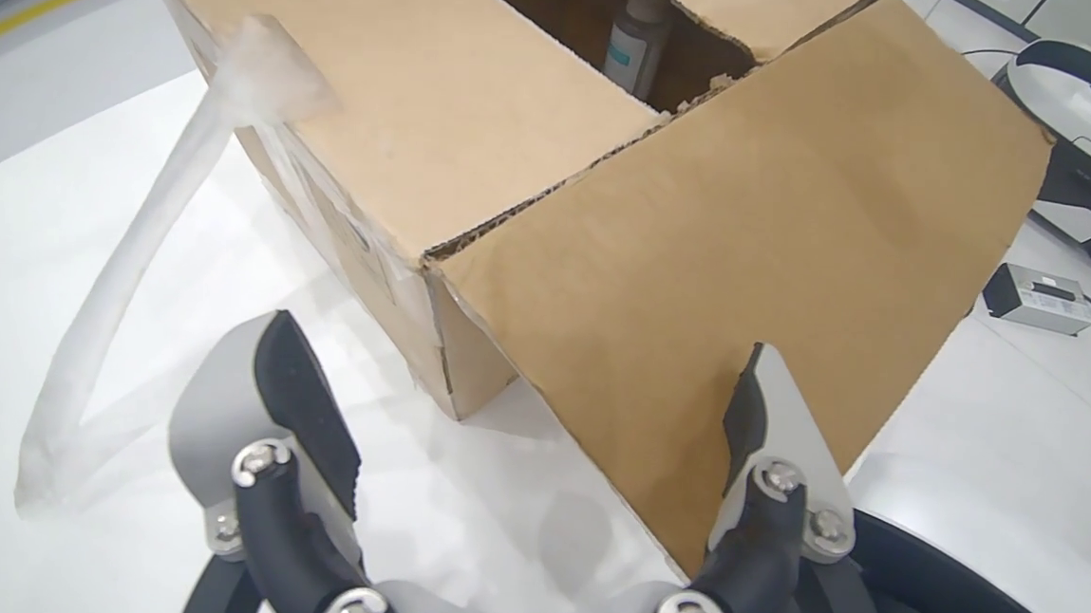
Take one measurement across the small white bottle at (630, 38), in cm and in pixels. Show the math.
Real span ≈ 3.9 cm
Opposite edges: (610, 32), (663, 49)
Span in the image = √((663 - 610)² + (49 - 32)²) = 56 px
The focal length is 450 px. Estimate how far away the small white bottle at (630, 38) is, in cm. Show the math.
Depth = focal length × real span / span in the image = 450 × 3.9 / 56 = 31.3 cm
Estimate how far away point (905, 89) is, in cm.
20.0
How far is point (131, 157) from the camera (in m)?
0.348
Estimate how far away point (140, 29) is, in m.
1.439
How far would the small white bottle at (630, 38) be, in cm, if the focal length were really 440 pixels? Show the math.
Depth = focal length × real span / span in the image = 440 × 3.9 / 56 = 30.6 cm
